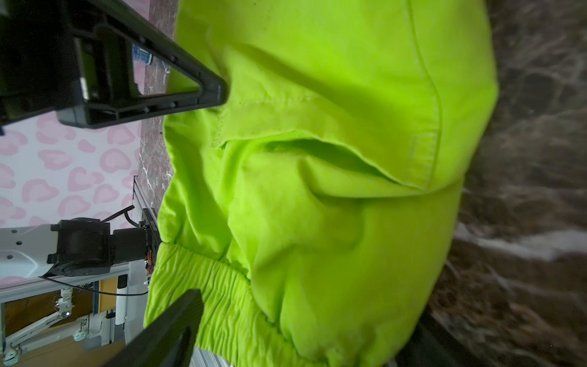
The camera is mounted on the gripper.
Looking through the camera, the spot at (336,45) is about 0.096 metres away.
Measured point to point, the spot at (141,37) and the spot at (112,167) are 0.686 metres apart.
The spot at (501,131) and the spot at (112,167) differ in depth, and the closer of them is the spot at (501,131).
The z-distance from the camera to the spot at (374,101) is 0.085 metres.
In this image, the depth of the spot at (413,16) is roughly 0.072 metres.
